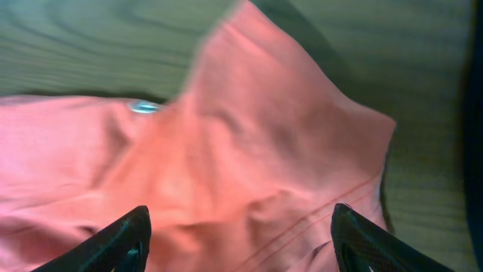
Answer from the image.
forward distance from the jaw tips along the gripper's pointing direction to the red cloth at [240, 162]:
0.069 m
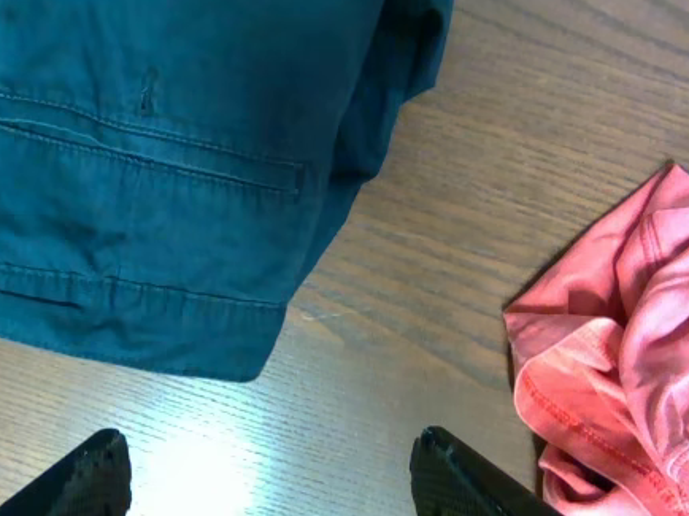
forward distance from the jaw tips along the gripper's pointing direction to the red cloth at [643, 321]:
0.154 m
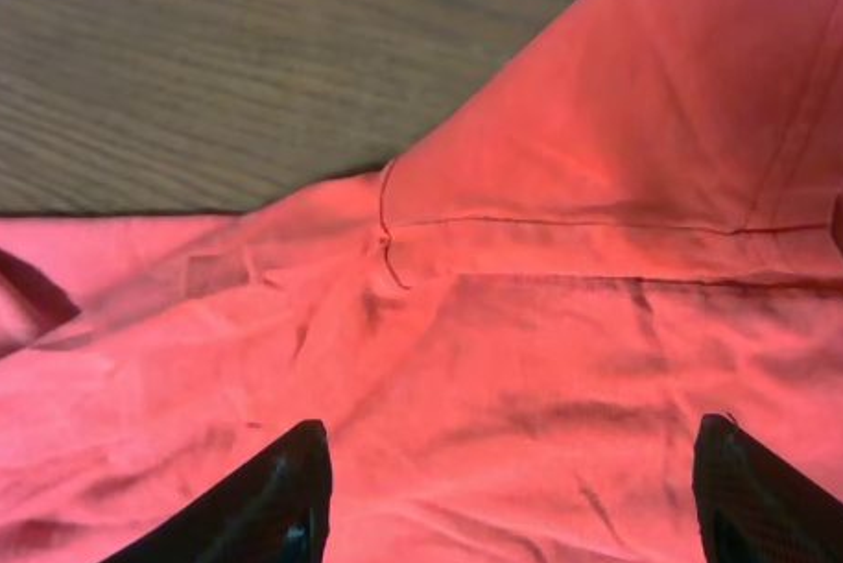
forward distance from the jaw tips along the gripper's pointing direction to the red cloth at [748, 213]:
0.077 m
